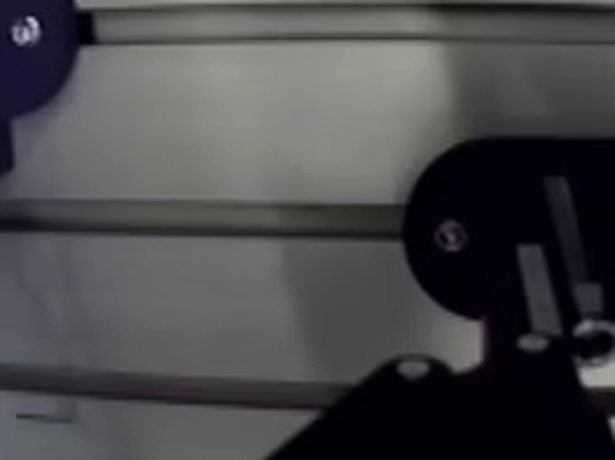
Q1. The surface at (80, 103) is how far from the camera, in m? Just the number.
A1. 0.227

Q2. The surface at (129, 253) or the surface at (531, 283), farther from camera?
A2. surface at (129, 253)

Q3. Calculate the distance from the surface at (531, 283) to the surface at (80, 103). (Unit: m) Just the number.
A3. 0.129

